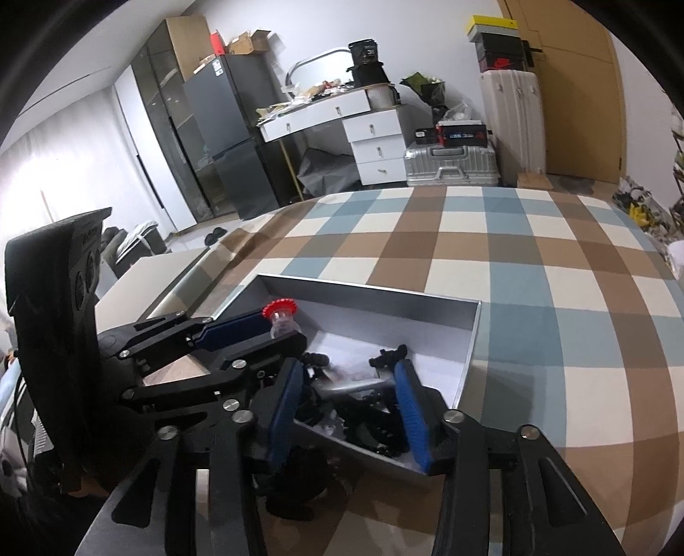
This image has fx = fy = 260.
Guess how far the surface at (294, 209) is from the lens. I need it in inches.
19.7 in

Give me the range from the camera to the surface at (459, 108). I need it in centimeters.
115.7 cm

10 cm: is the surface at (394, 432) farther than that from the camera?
Yes

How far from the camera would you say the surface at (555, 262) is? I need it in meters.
0.223 m

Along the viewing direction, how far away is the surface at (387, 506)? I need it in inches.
4.6 in

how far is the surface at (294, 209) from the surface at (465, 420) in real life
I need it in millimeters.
503 mm

